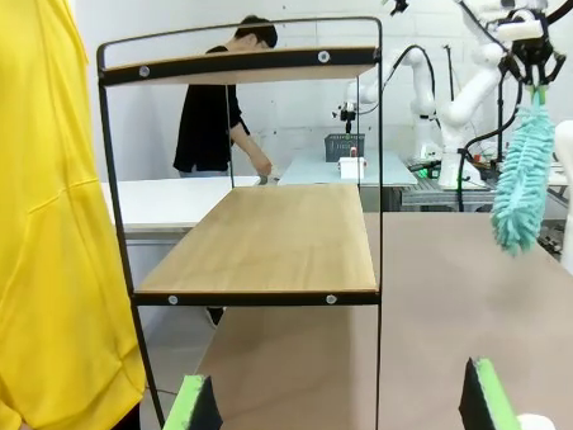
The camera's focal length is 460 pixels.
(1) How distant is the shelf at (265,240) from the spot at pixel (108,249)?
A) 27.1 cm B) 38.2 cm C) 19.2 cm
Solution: A)
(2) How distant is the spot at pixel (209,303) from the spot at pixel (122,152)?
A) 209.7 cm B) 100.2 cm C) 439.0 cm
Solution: A)
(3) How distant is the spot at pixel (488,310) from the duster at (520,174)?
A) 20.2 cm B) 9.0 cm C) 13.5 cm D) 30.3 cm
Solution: A)
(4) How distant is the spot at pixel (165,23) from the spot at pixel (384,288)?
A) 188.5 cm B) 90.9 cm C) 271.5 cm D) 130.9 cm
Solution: C)
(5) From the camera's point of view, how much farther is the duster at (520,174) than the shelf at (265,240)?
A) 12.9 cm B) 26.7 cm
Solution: A)
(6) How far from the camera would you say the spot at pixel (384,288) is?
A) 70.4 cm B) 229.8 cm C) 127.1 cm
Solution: A)
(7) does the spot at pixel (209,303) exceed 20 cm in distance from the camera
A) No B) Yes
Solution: B)
